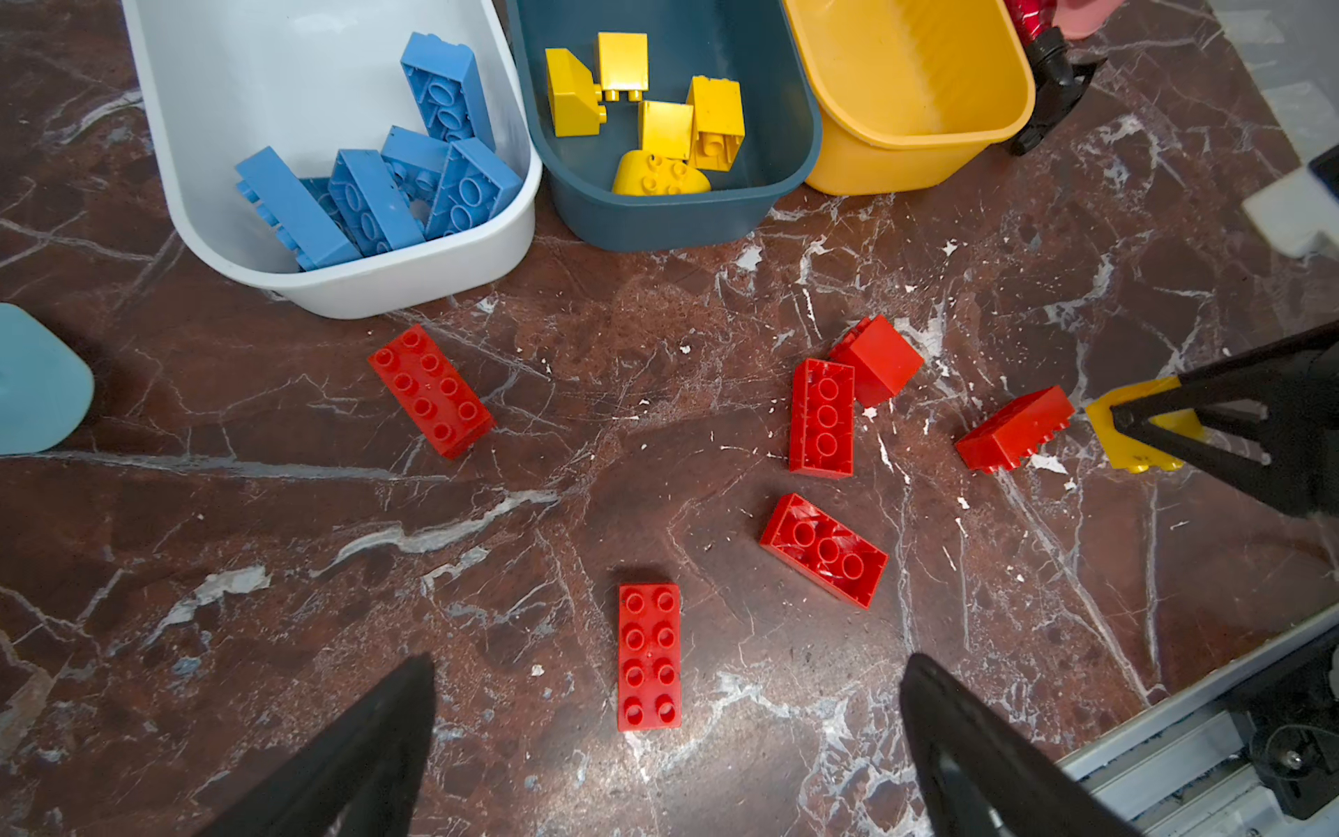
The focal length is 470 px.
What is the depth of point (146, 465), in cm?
23.7
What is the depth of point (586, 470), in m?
0.271
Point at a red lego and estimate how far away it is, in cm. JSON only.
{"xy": [649, 656], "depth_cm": 23.8}
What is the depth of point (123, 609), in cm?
22.3
